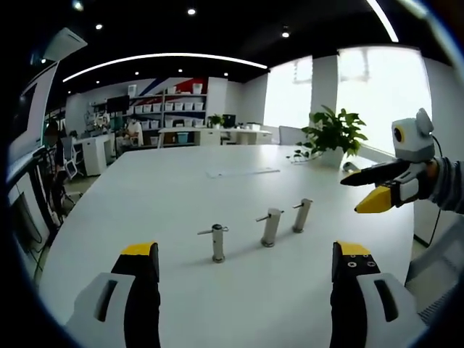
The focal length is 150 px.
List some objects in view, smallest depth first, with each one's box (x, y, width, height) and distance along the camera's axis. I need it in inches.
white desk: [40, 145, 373, 203]; 10.0 in
green potted plant: [294, 105, 74, 63]; 28.3 in
office chair: [278, 126, 29, 19]; 67.2 in
white desk: [158, 127, 114, 21]; 113.0 in
green potted plant: [209, 114, 15, 15]; 129.9 in
black monitor: [223, 115, 13, 13]; 148.6 in
white storage bin: [152, 103, 9, 9]; 165.1 in
white storage bin: [150, 120, 10, 9]; 171.2 in
white storage bin: [175, 102, 8, 9]; 175.0 in
white storage bin: [184, 102, 10, 9]; 181.4 in
white storage bin: [193, 83, 10, 11]; 181.7 in
white storage bin: [194, 102, 10, 9]; 187.9 in

